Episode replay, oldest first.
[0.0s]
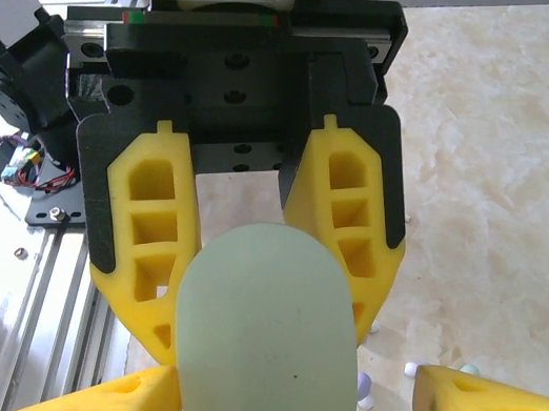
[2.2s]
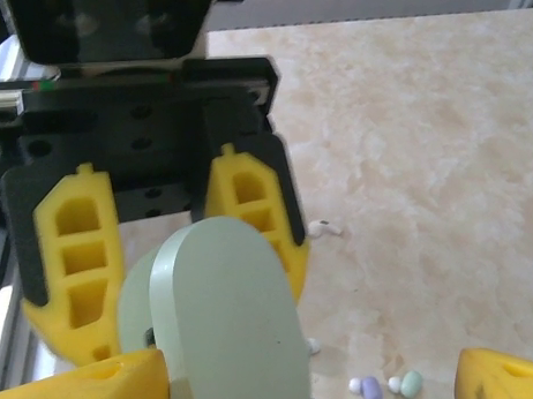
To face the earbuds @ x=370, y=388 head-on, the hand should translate 5 cm to the right and 21 cm down.
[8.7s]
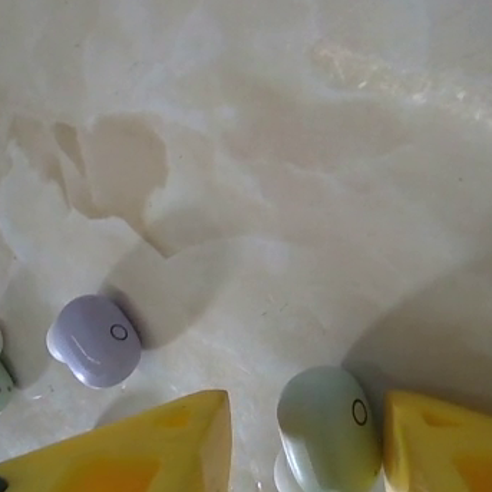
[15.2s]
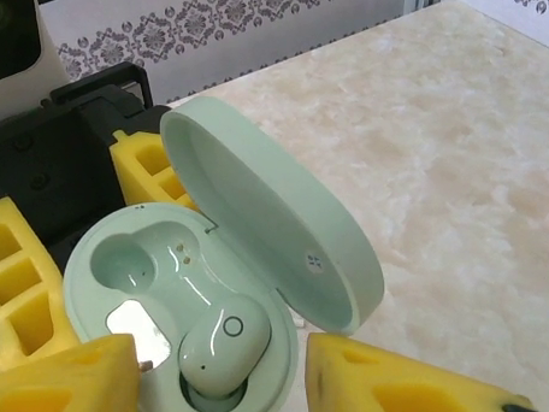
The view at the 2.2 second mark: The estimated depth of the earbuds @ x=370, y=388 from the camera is 35 cm.
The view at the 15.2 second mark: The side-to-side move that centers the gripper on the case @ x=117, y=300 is 2 cm to the left.
